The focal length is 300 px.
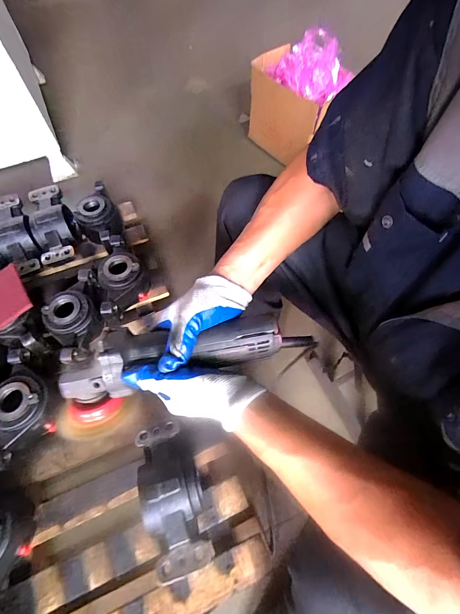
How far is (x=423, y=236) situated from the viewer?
26.0cm

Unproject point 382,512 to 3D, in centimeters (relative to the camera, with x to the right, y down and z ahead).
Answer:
(11.6, 15.6, 22.7)

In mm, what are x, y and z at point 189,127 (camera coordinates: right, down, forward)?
(-209, -918, 1530)

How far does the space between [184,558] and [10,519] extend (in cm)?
30.3

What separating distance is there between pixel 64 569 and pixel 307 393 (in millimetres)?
594

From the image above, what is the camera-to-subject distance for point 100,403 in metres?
0.369

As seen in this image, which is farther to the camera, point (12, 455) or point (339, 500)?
point (12, 455)

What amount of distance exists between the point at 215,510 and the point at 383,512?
0.437 m

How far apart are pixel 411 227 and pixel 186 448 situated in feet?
1.695

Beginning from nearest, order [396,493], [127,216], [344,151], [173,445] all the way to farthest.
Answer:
1. [396,493]
2. [344,151]
3. [173,445]
4. [127,216]

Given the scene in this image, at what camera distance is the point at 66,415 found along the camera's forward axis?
36.4cm

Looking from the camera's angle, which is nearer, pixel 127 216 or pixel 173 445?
pixel 173 445

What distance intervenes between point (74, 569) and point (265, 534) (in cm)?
36.5

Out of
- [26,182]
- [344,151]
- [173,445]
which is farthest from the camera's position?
[26,182]

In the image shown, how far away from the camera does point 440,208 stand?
25.0 centimetres

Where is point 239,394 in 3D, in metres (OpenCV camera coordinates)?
(0.010, 0.090, 0.308)

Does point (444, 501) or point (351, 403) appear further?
point (351, 403)

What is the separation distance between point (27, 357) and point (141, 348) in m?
0.457

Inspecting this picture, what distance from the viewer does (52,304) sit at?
675 mm

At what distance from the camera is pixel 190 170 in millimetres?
1583

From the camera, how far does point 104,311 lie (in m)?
0.684

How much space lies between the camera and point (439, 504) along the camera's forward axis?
0.765 feet

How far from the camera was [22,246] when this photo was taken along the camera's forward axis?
0.775 metres
